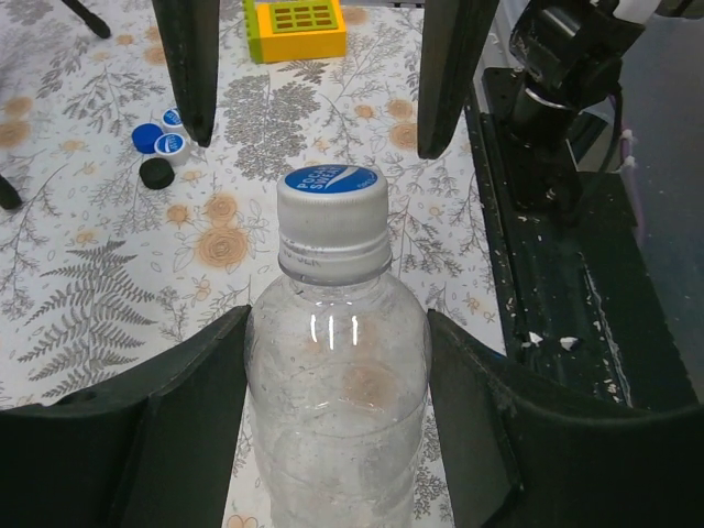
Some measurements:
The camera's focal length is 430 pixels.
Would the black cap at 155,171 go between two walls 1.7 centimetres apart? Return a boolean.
false
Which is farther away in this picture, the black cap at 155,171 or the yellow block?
I think the yellow block.
